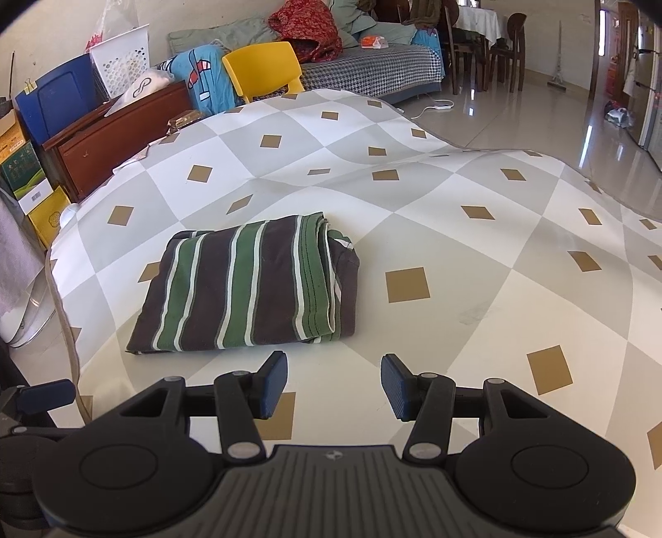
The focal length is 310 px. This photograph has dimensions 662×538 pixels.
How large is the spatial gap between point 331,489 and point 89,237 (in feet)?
2.050

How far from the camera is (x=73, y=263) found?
417mm

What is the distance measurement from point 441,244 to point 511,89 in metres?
2.908

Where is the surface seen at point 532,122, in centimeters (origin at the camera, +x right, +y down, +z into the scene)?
(135.9, -112.8, 155.5)

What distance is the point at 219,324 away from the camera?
285mm

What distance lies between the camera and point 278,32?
3.820 feet

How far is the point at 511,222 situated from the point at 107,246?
0.676 m

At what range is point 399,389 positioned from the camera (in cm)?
9.4

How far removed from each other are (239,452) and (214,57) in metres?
0.978

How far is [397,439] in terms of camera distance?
215mm

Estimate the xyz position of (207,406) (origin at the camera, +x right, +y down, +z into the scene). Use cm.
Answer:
(-3.8, 3.6, 8.3)

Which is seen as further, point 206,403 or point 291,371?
point 291,371

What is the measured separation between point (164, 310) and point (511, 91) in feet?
10.373

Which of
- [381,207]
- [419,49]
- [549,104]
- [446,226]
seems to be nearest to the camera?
[446,226]

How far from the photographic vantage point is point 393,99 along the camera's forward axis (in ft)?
4.755

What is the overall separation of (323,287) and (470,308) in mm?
149

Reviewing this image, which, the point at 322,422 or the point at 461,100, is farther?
the point at 461,100

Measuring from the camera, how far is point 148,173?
540 mm

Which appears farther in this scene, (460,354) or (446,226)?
(446,226)

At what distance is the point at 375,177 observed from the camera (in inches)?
19.35

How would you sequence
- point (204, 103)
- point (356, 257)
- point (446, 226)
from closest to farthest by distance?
1. point (356, 257)
2. point (446, 226)
3. point (204, 103)

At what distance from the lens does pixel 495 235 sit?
35.7 cm

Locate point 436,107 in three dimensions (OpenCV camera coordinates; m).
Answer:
(0.627, -1.094, 1.573)
